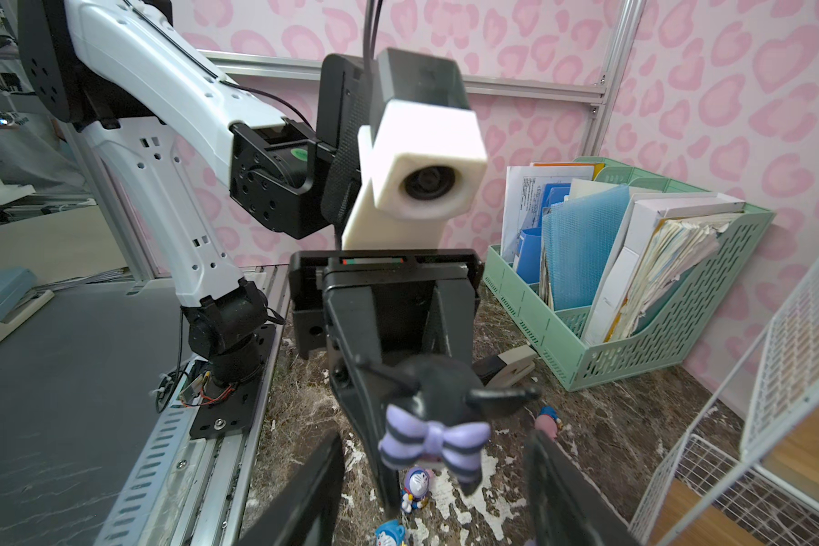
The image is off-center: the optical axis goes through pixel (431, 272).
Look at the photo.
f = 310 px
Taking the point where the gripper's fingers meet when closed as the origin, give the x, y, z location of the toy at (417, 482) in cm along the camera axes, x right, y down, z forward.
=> (-1.9, 16.7, 24.7)
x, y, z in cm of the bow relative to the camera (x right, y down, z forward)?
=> (-0.5, 4.2, 8.3)
